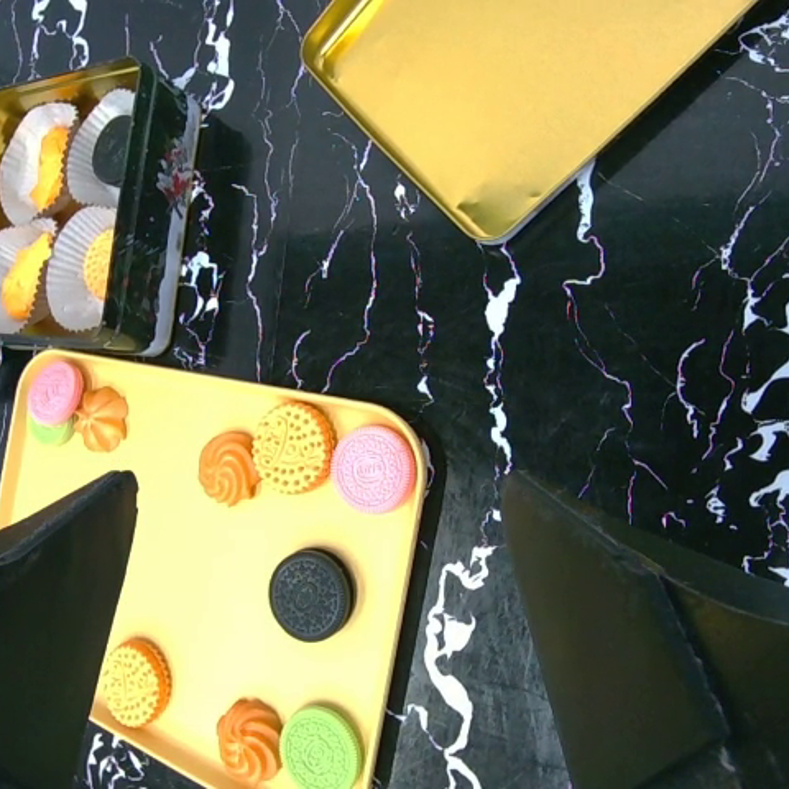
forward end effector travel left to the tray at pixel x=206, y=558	90 mm.
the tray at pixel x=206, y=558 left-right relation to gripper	Left.
